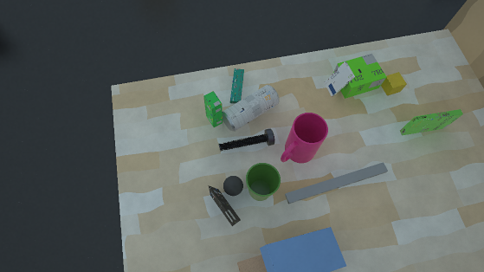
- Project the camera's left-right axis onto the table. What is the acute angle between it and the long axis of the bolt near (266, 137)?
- 14°
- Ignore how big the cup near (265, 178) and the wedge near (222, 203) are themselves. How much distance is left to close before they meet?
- 2 in
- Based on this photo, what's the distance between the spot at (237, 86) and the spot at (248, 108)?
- 4 in
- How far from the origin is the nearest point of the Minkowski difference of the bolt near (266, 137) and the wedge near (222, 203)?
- 3 in
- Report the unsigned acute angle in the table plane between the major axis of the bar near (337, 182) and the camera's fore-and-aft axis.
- 67°
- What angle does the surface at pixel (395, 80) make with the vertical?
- 89°
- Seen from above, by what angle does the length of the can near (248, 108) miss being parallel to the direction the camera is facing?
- 50°
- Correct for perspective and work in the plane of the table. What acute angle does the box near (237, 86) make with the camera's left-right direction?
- 84°
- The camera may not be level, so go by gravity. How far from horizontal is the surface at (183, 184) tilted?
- 0°
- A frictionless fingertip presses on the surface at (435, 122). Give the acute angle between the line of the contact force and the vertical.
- 89°
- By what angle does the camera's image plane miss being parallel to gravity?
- 66°
